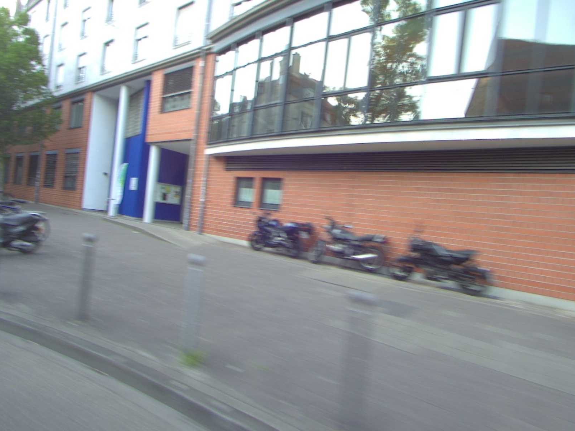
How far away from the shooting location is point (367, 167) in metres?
9.67

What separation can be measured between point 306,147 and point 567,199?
19.4 feet

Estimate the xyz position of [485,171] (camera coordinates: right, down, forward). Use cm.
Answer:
(432, -91, 785)

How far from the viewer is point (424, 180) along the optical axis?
28.5 feet

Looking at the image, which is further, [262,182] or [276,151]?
[262,182]

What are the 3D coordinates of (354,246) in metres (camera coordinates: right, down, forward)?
(1.70, 0.76, 9.04)

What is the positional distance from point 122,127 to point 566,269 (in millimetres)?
19517

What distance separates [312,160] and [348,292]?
16.8ft

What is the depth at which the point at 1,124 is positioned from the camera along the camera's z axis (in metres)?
18.5

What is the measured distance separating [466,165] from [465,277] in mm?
2558

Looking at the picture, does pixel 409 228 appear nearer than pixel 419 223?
No

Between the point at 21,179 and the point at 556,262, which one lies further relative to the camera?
the point at 21,179

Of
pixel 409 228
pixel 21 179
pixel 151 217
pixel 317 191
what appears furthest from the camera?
pixel 21 179

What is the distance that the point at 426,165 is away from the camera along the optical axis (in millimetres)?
8706

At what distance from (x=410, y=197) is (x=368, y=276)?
7.18ft

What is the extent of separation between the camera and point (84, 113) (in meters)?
21.4

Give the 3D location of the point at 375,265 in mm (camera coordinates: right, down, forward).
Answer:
(2293, 1253, 9242)

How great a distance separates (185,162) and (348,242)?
12.9 meters

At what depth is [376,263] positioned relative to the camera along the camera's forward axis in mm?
9242

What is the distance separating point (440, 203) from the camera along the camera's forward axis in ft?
27.6

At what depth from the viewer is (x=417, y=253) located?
7.65 metres

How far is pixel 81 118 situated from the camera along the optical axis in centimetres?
2200

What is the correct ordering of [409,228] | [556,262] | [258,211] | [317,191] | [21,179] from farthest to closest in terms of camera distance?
[21,179], [258,211], [317,191], [409,228], [556,262]
